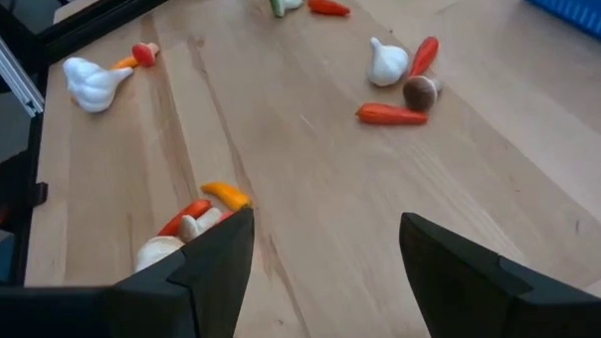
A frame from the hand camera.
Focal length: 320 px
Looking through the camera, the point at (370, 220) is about 23.2 centimetres away.
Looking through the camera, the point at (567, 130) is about 22.4 centimetres away.
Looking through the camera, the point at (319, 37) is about 34.8 centimetres away.
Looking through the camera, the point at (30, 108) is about 43.9 centimetres away.
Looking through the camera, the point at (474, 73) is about 26.9 centimetres away.
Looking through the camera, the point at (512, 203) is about 21.1 centimetres away.
